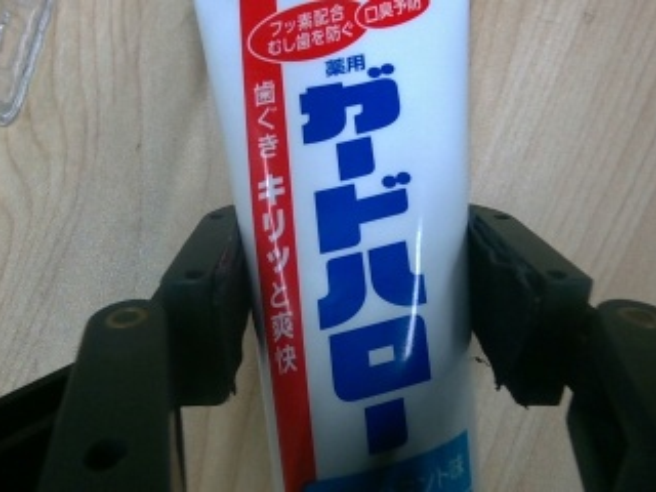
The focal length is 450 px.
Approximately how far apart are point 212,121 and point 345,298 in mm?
56

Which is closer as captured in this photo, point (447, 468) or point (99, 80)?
point (447, 468)

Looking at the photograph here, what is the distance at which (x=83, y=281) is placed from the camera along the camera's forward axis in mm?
107

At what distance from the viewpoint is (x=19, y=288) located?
0.107 meters

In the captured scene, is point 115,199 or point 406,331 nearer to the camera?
point 406,331

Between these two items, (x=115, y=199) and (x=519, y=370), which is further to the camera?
(x=115, y=199)

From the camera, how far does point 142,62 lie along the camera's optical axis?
0.342 ft

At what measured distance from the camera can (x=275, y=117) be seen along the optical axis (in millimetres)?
78

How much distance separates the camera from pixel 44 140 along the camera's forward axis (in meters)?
0.105

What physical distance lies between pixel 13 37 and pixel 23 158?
0.027 meters

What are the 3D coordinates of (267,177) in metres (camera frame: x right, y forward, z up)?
(-0.011, 0.079, 0.012)

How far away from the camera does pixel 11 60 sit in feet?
0.320

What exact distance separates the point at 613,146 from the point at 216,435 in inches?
4.71

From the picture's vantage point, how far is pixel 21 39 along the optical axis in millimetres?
99

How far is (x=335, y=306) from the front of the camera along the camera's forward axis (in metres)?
0.078

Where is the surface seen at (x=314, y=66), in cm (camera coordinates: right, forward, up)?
(-0.2, 7.7, 3.1)

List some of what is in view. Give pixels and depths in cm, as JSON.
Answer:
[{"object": "white toothpaste tube", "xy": [359, 255], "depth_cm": 7.8}]

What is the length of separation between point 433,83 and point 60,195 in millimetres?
89
